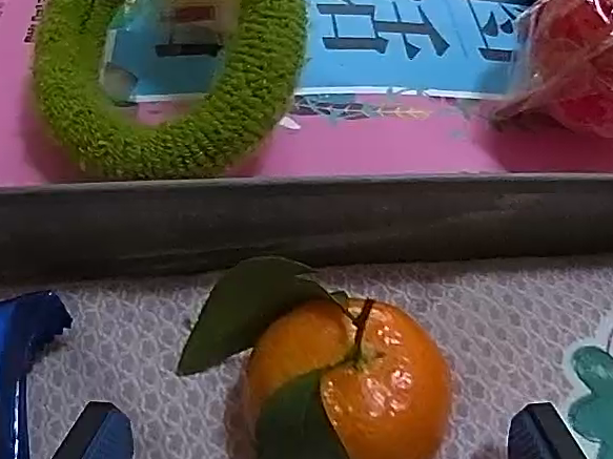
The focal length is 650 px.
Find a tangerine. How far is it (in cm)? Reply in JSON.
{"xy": [386, 401], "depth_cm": 10.7}
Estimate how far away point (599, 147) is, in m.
0.178
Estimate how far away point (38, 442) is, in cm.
11.9
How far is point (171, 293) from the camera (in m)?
0.140
